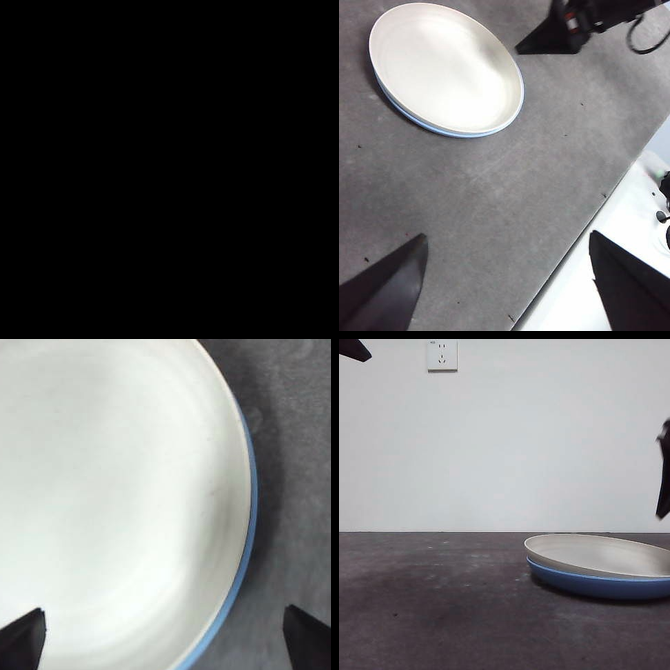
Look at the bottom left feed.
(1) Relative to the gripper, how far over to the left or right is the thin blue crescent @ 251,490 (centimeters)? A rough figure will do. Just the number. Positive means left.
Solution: -4
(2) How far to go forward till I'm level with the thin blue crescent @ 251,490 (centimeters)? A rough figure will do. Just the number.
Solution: 6
